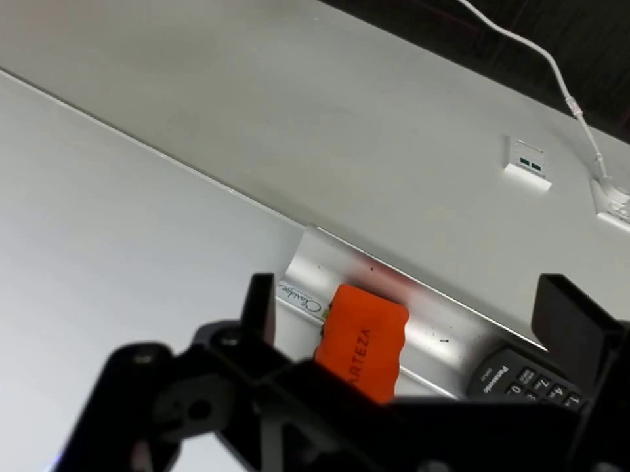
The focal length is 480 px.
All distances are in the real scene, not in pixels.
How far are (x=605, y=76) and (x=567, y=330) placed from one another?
44.10 inches

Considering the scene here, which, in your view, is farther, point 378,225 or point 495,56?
point 495,56

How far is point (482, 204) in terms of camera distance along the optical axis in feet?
2.05

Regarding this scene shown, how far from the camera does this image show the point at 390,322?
33.8cm

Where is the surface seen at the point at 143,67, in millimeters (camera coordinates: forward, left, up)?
(601, 215, 211)

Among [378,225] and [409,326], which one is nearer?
[409,326]

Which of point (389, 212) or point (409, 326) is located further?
point (389, 212)

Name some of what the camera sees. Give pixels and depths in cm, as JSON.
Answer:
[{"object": "tray", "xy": [434, 334], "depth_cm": 36.1}, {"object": "board eraser", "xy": [365, 341], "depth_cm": 31.9}]

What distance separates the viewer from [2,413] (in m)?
0.29

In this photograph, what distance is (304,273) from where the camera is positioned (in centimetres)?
37.0

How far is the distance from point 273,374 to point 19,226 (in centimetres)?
34.6

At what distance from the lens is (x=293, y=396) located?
0.09 metres

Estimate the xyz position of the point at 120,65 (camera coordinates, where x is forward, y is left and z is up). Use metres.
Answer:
(0.587, 0.238, 0.209)

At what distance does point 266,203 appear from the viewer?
0.47m

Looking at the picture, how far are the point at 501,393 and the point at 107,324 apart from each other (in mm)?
276

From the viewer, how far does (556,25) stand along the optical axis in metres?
1.02

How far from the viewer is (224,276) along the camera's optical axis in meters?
0.38

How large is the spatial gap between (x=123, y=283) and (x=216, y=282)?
0.07 m
